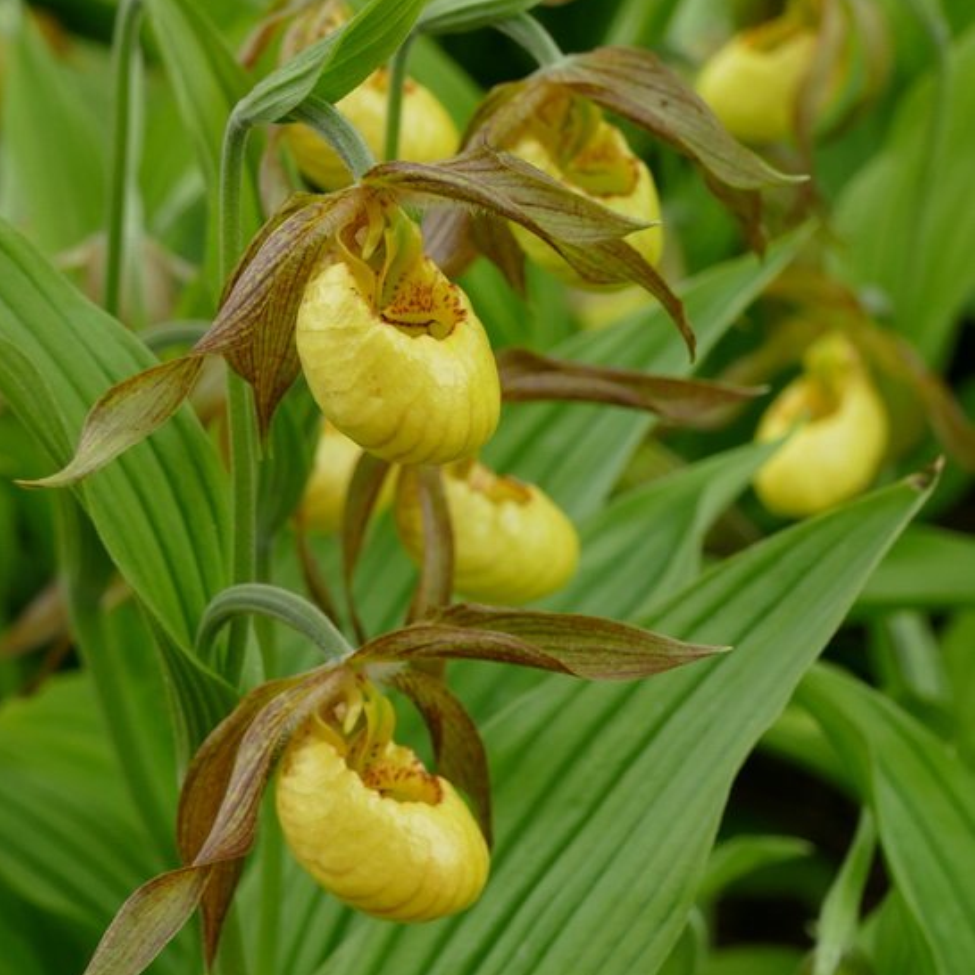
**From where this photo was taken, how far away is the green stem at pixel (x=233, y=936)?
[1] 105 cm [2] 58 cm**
2

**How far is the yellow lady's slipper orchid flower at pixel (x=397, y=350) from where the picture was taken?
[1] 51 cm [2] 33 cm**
1

